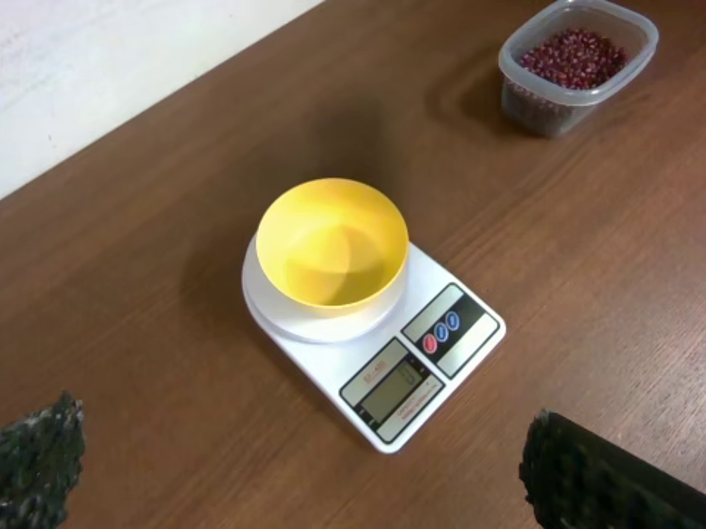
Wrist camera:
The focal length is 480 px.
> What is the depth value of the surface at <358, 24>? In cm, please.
Roughly 65.6 cm from the viewpoint.
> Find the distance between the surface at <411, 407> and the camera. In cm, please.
About 37.8 cm.
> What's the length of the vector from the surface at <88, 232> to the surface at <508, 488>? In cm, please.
Somewhere around 45.6 cm.
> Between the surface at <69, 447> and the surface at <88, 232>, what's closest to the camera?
The surface at <69, 447>, by the look of it.
